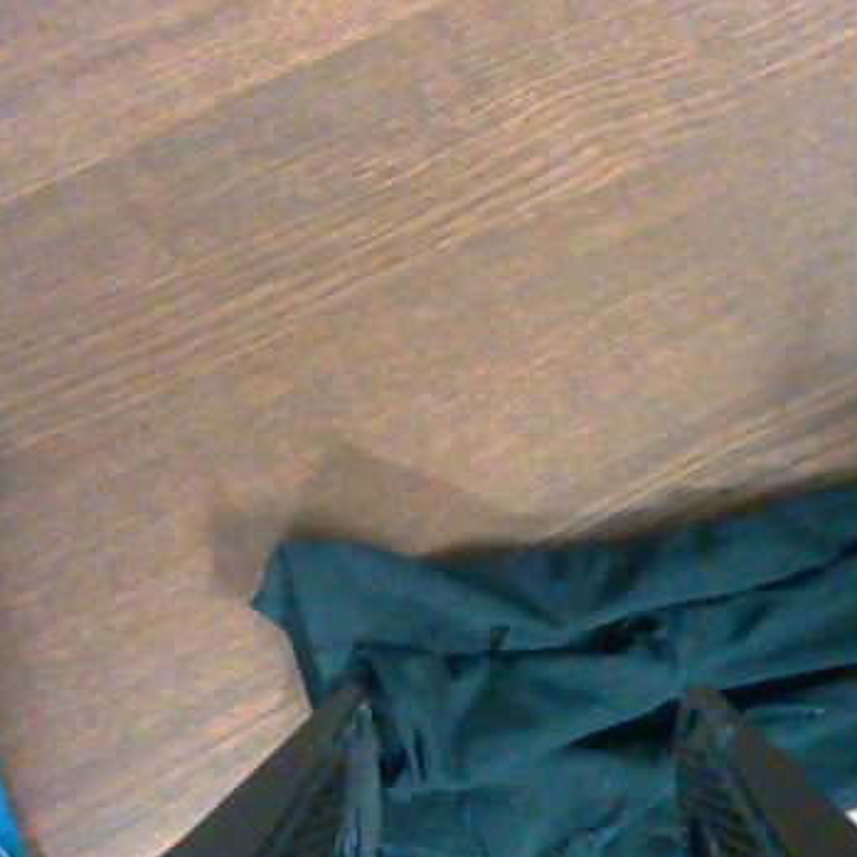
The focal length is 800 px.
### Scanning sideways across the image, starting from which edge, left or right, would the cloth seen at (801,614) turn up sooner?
right

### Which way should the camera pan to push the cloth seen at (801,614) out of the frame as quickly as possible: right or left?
left

